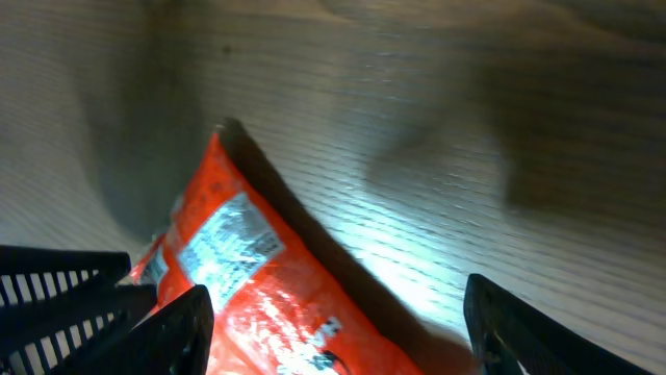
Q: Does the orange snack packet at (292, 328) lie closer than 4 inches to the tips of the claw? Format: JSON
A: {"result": true}
